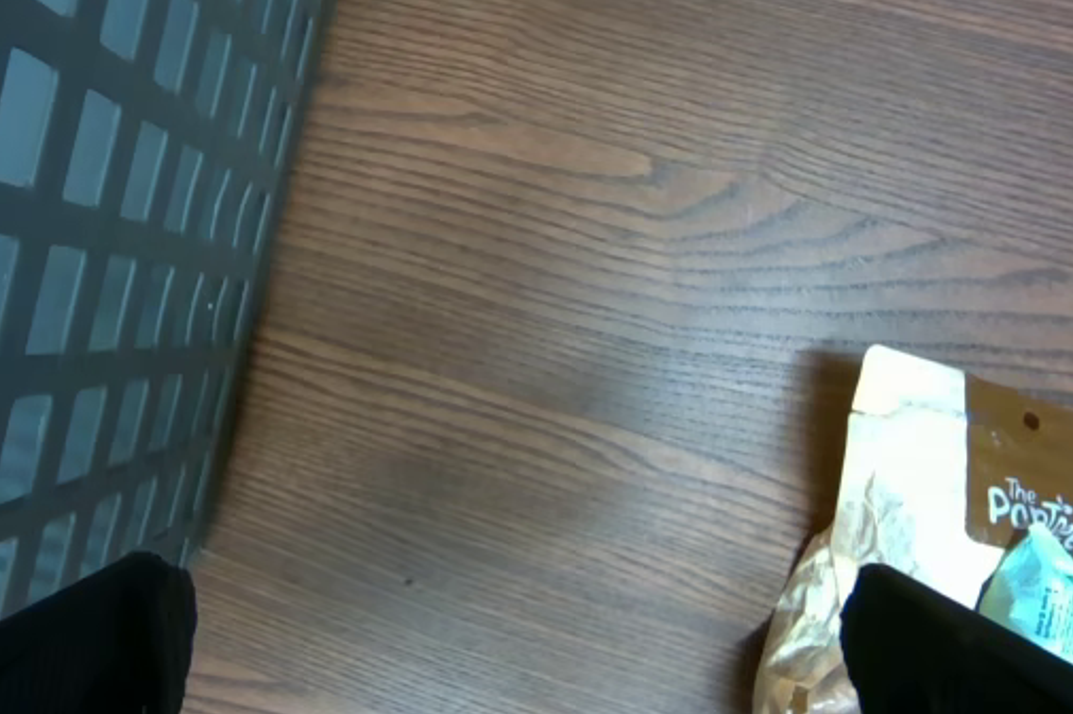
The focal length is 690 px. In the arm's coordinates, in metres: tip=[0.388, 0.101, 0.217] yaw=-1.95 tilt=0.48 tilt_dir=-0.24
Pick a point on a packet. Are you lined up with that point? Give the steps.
Packet: pixel (1071, 613)
Where the gripper would land: (540, 432)
Offset right in the picture ≈ 0.186 m
Offset up in the picture ≈ -0.052 m
Picture right, in the arm's axes = (cos(yaw), sin(yaw)) = (cos(-1.95), sin(-1.95)) = (-0.370, -0.929)
Picture up, in the arm's axes = (-sin(yaw), cos(yaw)) = (0.929, -0.370)
Move = offset right × picture right + offset up × picture up = 0.186 × (-0.370, -0.929) + (-0.052) × (0.929, -0.370) = (-0.117, -0.154) m
Target = tip + move = (0.388, 0.101) + (-0.117, -0.154) = (0.271, -0.053) m
Length of the move = √((-0.117)² + (-0.154)²) = 0.193 m
Lined up (within 0.02 m)? 0.193 ≥ 0.02, so no
